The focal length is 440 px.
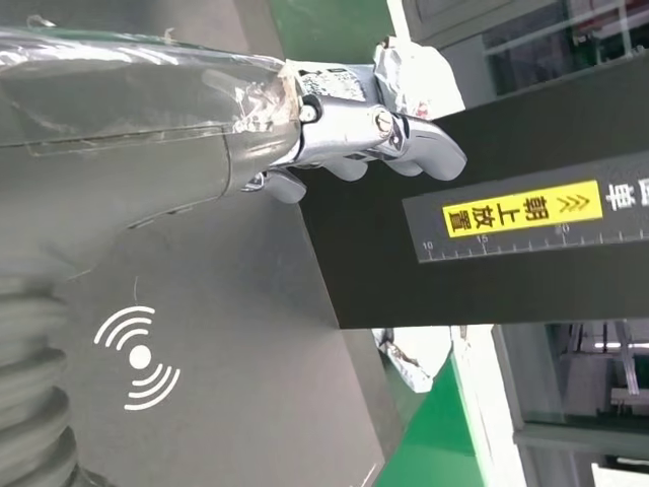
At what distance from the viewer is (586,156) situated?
0.773ft

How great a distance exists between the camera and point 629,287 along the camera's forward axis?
0.245 metres

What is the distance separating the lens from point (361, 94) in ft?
1.416

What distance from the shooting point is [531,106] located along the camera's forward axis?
243 millimetres

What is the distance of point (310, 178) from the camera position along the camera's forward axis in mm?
347

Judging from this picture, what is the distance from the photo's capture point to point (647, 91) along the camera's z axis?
21.1 centimetres

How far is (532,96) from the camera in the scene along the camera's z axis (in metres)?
0.241
